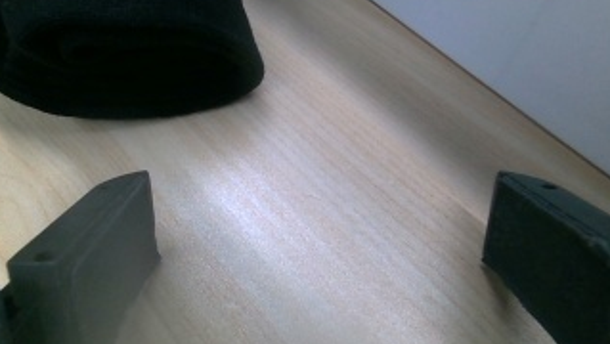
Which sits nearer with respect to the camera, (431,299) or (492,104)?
(431,299)

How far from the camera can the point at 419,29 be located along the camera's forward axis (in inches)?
5.27

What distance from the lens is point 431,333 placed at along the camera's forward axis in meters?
0.095

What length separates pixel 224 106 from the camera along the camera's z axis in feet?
0.402

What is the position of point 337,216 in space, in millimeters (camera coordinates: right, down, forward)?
(8, 12, 107)

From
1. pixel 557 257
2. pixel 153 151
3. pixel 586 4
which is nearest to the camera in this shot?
pixel 557 257

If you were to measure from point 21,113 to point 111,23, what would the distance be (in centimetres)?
5.6

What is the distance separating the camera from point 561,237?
71mm

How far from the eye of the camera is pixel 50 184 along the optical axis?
10.8cm

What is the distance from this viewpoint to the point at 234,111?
12.2 centimetres

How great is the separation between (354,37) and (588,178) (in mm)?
79

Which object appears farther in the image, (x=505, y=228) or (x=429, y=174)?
(x=429, y=174)

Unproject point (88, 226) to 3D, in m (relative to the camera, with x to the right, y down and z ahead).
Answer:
(-0.035, 0.009, 0.066)

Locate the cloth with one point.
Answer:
(85, 21)

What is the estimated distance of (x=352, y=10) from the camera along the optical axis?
0.143 meters

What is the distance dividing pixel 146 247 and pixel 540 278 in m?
0.077

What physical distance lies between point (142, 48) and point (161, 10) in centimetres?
1.0

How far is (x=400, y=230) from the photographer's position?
0.107 m
